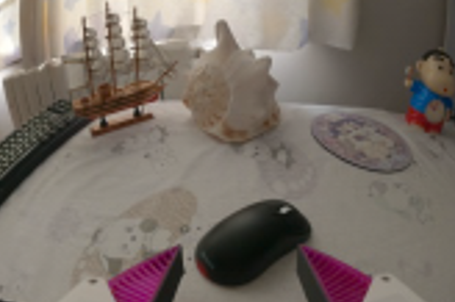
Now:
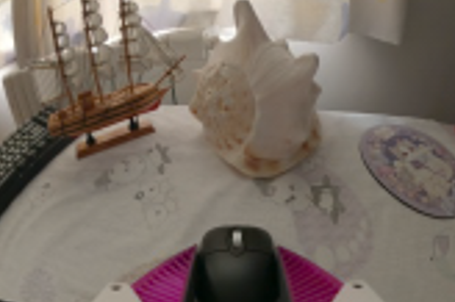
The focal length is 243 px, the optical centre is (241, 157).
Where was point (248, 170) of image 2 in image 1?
[225, 137]
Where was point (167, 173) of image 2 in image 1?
[167, 142]
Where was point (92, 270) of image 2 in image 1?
[114, 201]
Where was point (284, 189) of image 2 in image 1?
[251, 149]
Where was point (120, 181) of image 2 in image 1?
[131, 148]
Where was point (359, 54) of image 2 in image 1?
[319, 60]
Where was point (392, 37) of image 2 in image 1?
[345, 43]
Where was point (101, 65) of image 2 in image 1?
[118, 64]
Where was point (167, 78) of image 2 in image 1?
[165, 77]
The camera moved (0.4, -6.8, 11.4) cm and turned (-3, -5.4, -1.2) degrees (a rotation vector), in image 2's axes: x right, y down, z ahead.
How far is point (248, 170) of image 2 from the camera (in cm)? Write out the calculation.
Match in image 1: (225, 137)
Lens distortion: small
Without the rotation = (225, 137) rotated by (3, 5.4, 1.2) degrees = (248, 124)
Parallax in y = 124 − 170 = -46 px
Pixels from centre = 124 − 157 = -33 px
Depth = (focal length × move down − pixels from centre × move ahead) ÷ parallax = (243 × (-6.8) − (-33) × 11.4) ÷ (-46) = (-1652.4 − (-376.2)) ÷ (-46) = -1276.2 ÷ (-46) = 27.7 cm
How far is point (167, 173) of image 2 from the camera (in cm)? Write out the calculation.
Match in image 1: (167, 142)
Lens distortion: small
Without the rotation = (167, 142) rotated by (3, 5.4, 1.2) degrees = (192, 128)
Parallax in y = 128 − 173 = -45 px
Pixels from centre = 128 − 157 = -29 px
Depth = (focal length × move down − pixels from centre × move ahead) ÷ parallax = (243 × (-6.8) − (-29) × 11.4) ÷ (-45) = (-1652.4 − (-330.6)) ÷ (-45) = -1321.8 ÷ (-45) = 29.4 cm
